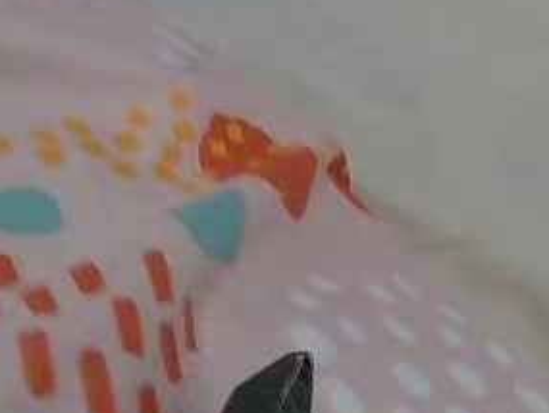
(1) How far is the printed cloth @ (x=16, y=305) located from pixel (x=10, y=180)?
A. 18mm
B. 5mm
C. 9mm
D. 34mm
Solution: D.
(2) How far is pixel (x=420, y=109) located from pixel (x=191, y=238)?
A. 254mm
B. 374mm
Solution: A.
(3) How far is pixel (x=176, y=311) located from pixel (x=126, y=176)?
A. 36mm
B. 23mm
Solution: A.
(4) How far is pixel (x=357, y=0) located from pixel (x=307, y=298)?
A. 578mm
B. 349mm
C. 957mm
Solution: B.
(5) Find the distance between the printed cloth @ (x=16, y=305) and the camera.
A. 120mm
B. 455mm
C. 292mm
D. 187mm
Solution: A.
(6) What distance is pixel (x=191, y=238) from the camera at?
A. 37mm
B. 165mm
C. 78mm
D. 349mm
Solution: B.
